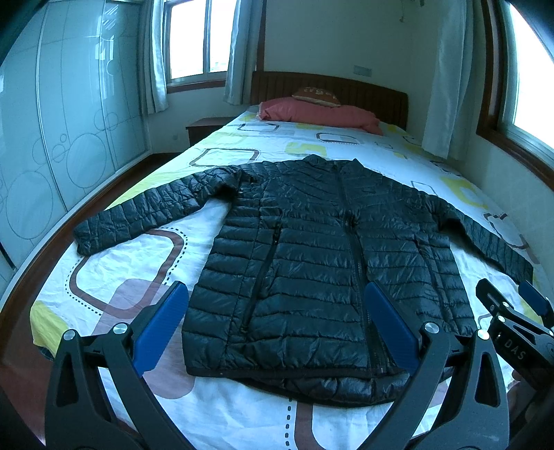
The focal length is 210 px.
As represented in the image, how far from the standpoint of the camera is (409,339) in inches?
2.43

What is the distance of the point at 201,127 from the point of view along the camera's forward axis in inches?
62.31

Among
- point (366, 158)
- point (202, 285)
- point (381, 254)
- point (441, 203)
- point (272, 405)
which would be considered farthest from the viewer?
point (366, 158)

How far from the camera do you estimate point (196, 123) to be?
1684 mm

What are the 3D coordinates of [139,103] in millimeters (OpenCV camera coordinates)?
(-1532, -1345, 1714)

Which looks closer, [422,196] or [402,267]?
[402,267]

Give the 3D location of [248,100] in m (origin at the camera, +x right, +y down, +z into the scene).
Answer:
(-0.258, -1.118, 1.670)

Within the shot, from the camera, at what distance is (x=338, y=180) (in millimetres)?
545

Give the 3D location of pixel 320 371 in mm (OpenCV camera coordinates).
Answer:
(44, 149, 173)

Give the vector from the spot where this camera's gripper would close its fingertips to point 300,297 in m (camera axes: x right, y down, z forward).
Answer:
(0.029, 0.056, 0.121)

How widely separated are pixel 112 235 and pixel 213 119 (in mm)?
1758

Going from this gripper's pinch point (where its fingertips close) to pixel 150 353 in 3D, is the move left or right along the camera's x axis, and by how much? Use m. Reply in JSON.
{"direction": "left", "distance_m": 0.052}

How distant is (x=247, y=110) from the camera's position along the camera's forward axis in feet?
5.044

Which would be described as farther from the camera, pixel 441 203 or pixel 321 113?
pixel 321 113

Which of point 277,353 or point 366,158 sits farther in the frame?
point 366,158

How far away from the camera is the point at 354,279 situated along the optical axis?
283mm

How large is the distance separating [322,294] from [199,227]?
0.883 feet

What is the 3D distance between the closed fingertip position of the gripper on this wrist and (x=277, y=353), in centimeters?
10.9

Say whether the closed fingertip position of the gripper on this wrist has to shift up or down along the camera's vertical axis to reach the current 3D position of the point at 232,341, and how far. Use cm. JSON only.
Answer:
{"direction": "down", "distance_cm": 9.4}

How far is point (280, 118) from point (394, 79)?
1.200 m

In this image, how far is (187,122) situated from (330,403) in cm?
236.5

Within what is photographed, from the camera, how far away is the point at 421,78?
114.2cm

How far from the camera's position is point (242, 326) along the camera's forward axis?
0.221 metres

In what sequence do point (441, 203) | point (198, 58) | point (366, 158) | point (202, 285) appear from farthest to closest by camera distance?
point (198, 58) > point (366, 158) > point (441, 203) > point (202, 285)

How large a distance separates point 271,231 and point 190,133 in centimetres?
169.9

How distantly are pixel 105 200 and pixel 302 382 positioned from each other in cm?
214.1

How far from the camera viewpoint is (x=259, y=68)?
1.529m
